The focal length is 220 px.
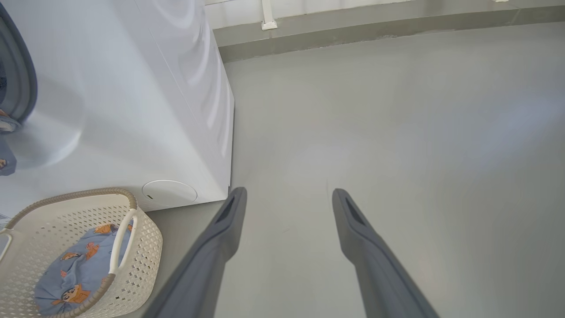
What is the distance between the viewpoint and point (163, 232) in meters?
0.495

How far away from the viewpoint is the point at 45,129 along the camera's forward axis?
32.6cm

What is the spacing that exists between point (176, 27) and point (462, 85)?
0.835 meters

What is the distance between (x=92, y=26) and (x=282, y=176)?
43.2cm

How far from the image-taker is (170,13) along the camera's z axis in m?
0.330

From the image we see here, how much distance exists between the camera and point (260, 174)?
1.848 feet

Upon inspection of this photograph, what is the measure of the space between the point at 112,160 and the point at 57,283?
293 millimetres

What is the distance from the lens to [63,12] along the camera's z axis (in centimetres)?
20.6

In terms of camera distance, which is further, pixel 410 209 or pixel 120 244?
pixel 410 209

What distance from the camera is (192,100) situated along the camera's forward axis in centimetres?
38.2

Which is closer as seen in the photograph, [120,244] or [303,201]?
[120,244]

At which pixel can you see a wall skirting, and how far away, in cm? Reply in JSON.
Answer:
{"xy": [352, 27], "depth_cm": 90.8}

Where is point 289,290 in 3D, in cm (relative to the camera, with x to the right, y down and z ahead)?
(1.5, 23.8, 38.5)

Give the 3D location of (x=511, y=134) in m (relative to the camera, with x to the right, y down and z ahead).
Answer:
(0.600, -0.059, 0.537)

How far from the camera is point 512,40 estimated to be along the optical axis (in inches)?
32.33

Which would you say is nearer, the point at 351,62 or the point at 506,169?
the point at 506,169

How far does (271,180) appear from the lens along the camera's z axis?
544 mm

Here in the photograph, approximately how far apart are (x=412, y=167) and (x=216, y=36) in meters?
0.959

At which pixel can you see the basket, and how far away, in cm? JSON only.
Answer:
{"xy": [145, 239], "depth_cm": 39.7}
